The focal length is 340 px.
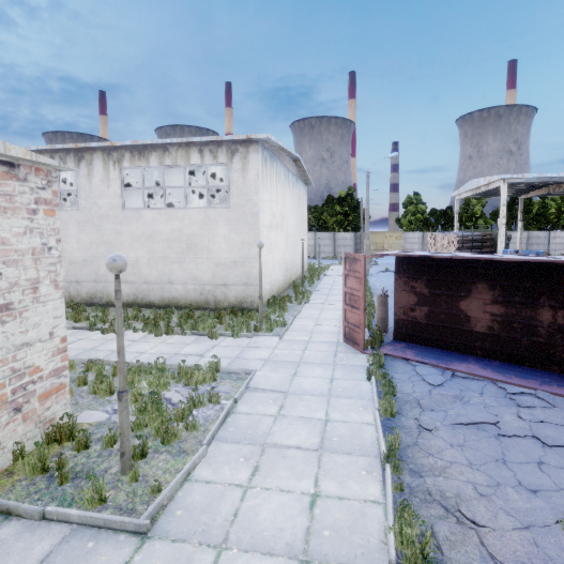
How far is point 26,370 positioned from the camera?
622cm

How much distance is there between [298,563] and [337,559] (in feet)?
1.52

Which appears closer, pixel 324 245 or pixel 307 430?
pixel 307 430

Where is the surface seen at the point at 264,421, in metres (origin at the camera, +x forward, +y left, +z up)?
(7.13, 0.32, -2.78)

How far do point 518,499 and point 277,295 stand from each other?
1561cm

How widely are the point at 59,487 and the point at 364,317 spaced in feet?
25.6

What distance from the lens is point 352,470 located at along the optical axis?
5628 millimetres

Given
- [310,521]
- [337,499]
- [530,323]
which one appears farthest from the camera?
[530,323]

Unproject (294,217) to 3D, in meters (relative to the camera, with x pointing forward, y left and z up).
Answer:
(24.95, -1.01, 4.79)

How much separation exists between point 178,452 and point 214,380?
2.73 meters

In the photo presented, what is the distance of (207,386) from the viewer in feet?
28.5

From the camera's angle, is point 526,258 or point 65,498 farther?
point 526,258

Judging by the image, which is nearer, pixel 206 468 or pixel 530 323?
pixel 206 468

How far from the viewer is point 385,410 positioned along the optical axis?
710 centimetres

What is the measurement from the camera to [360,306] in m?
10.4

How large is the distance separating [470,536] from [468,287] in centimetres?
698

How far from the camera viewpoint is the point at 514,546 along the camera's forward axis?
13.8 feet

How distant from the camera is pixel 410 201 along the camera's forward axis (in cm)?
6520

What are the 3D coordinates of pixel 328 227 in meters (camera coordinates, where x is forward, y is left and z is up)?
(51.70, -7.17, 8.48)

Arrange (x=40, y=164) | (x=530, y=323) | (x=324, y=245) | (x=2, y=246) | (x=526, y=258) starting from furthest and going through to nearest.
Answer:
1. (x=324, y=245)
2. (x=530, y=323)
3. (x=526, y=258)
4. (x=40, y=164)
5. (x=2, y=246)

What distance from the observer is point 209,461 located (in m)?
5.96

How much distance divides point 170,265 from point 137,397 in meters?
10.0

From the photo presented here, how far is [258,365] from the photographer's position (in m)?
10.0
